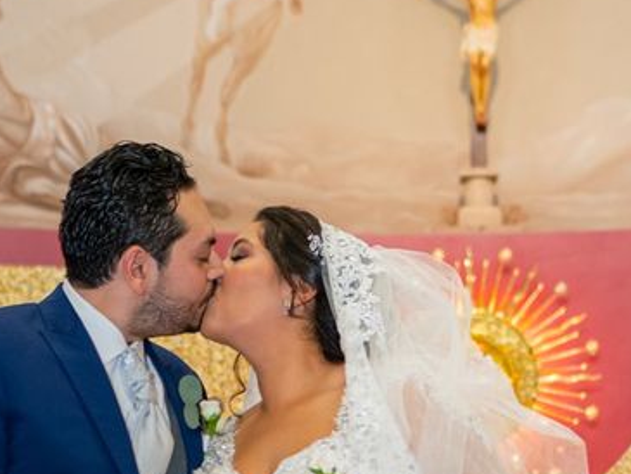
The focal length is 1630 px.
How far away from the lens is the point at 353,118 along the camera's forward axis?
11459mm

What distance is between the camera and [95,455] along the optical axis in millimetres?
3105

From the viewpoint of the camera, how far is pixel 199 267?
3309 mm

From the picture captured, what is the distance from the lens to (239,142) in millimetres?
11352

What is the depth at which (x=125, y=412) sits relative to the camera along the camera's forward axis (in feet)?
10.9

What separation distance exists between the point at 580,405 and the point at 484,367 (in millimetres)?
6606

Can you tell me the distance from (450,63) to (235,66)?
1.50 m

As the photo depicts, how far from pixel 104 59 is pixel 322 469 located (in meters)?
8.29

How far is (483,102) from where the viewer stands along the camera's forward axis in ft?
36.5

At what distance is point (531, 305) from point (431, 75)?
2084 mm

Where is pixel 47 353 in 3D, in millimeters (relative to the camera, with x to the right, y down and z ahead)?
(-526, 229, 3187)

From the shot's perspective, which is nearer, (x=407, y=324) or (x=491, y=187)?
(x=407, y=324)

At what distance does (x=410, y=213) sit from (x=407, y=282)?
747cm

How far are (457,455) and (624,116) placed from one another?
322 inches

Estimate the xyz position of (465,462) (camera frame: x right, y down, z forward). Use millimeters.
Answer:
(324, 487, 3530)

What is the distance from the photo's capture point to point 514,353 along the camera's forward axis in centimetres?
1005

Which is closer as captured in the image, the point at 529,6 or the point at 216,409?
the point at 216,409

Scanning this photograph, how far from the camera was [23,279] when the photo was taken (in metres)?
9.80

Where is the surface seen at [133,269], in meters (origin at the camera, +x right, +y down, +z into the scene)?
(-0.36, 0.06, 3.25)

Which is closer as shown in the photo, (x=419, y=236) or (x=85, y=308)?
(x=85, y=308)

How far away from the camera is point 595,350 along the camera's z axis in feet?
33.6
